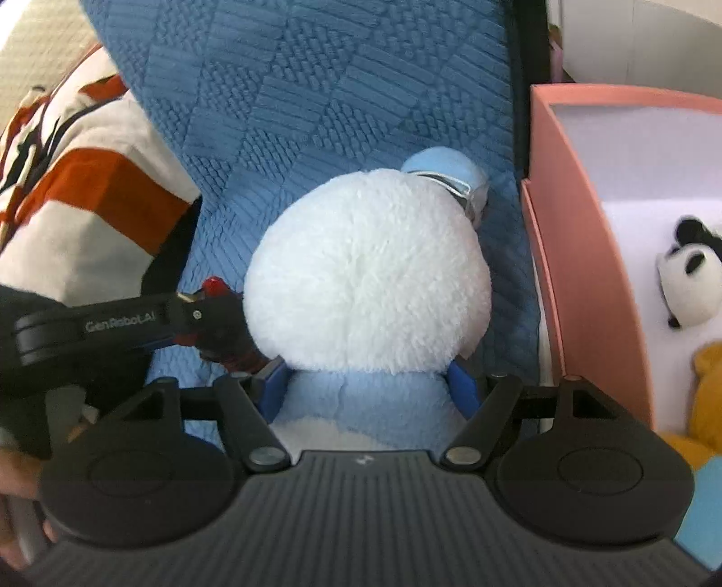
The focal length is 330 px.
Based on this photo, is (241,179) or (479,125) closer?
(479,125)

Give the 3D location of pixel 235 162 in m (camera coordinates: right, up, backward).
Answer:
(-0.154, 0.137, -0.356)

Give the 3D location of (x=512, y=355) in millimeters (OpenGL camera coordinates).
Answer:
(106, -56, -219)

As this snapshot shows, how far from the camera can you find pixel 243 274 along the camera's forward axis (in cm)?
34.4

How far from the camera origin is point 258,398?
0.091 metres

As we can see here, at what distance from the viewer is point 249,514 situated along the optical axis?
1.57 inches

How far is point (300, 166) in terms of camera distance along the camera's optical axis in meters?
0.355

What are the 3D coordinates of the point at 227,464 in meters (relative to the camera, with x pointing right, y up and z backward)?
(-0.026, -0.035, -0.051)

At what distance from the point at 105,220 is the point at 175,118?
0.540 feet

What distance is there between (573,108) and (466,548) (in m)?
0.263

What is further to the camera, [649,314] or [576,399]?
[649,314]

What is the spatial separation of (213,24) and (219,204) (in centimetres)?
24.9

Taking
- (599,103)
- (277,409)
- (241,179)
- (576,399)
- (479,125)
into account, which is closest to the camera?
(576,399)

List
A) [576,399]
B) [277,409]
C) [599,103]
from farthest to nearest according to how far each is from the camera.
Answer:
[599,103] > [277,409] > [576,399]

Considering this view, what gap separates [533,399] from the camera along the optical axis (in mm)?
80

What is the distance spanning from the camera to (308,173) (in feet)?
1.182

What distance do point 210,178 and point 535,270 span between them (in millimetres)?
378

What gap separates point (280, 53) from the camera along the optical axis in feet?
0.770

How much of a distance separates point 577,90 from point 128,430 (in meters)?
0.295

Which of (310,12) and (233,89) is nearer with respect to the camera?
(310,12)

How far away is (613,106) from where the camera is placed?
0.175 meters

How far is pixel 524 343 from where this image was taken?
8.68 inches

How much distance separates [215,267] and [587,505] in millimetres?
397
